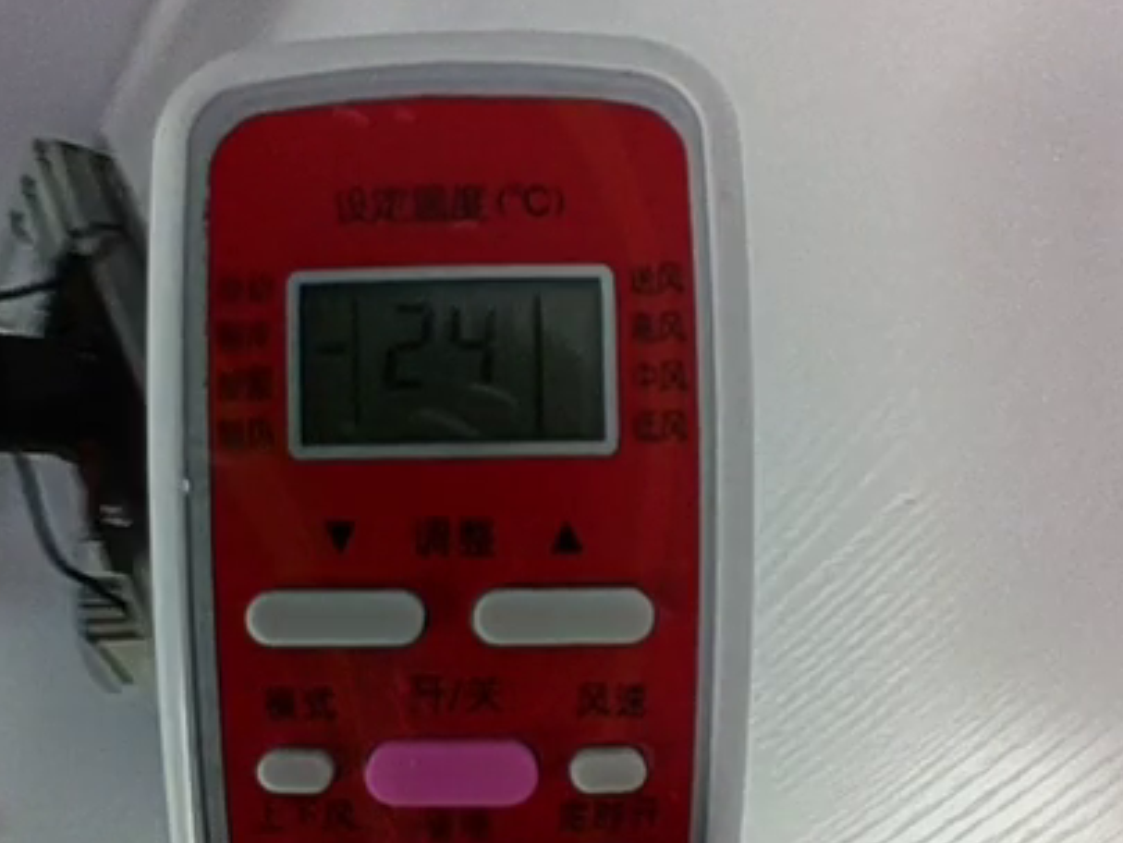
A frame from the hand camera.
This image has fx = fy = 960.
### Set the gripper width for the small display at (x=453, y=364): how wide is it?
1.4 centimeters

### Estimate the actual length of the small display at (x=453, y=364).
2.5 centimeters

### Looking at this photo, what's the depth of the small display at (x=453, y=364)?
7.7 centimeters

